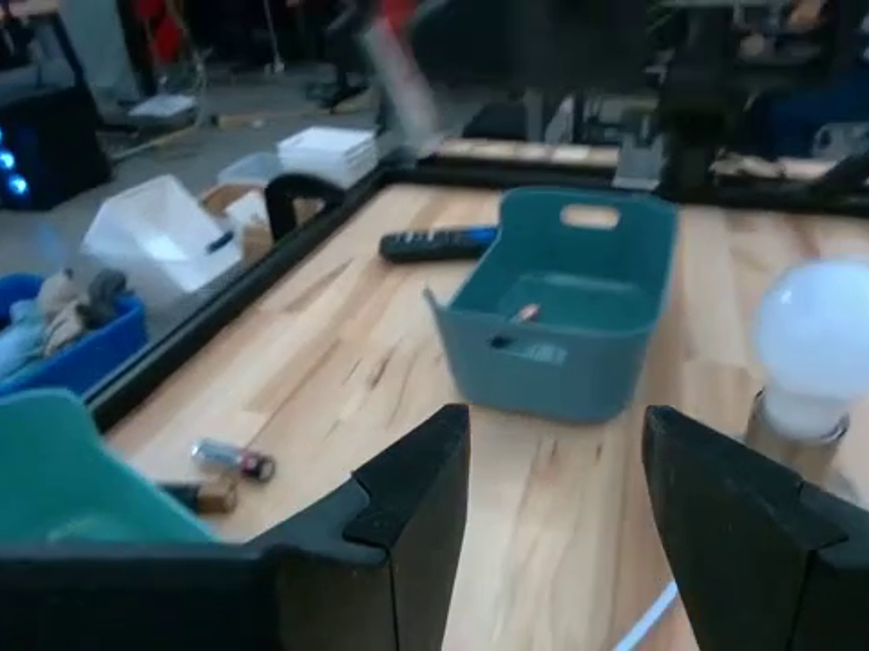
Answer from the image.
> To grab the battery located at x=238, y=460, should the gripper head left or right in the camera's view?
left
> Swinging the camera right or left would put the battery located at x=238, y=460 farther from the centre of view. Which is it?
right
